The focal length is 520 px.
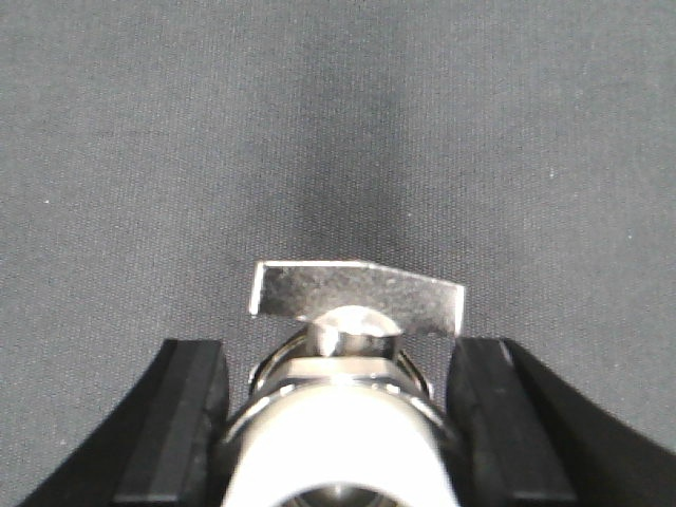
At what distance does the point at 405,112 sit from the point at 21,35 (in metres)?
0.22

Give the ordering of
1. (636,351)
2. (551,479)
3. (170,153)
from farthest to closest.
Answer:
(170,153) → (636,351) → (551,479)

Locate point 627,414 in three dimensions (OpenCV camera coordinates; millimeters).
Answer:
(138, 85, 251)

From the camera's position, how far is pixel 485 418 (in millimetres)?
85

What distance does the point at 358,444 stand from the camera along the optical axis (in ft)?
0.27

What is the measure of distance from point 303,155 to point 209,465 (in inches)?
8.49

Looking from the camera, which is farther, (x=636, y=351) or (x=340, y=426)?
(x=636, y=351)

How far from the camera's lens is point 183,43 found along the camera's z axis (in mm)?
301

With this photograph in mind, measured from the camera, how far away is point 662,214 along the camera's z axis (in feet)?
0.90

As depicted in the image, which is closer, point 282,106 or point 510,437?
point 510,437

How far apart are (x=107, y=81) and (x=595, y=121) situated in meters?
0.27

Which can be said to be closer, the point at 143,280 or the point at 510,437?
the point at 510,437

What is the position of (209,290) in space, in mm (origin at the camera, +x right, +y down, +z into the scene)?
(-67, 28, 274)

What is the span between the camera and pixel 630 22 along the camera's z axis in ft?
0.98

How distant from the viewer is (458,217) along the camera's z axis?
0.27m

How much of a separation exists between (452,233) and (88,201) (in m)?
0.20

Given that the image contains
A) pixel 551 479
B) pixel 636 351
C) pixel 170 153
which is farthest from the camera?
pixel 170 153

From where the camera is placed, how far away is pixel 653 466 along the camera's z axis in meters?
0.07

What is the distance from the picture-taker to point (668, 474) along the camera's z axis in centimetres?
6.7

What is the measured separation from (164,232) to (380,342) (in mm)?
203

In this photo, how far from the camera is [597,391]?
0.25 m

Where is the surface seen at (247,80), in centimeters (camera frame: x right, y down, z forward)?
(-5.1, -8.8, 29.7)

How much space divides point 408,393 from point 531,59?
25.5 cm
